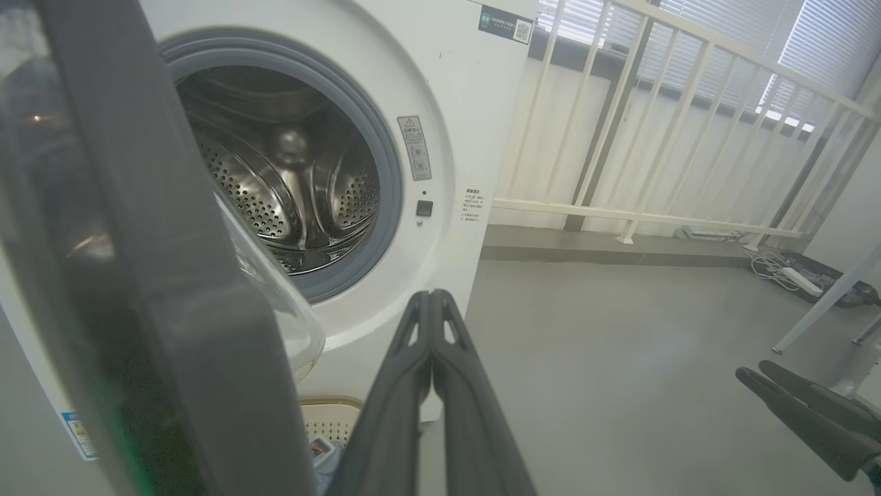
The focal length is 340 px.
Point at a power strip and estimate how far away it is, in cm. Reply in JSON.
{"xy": [787, 271], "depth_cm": 158.3}
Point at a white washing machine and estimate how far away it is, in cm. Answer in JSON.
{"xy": [389, 73], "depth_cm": 37.0}
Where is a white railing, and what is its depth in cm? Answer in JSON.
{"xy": [726, 184], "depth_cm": 162.7}
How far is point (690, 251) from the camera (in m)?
1.666
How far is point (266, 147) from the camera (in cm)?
65.1
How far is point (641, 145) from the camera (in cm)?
147.0
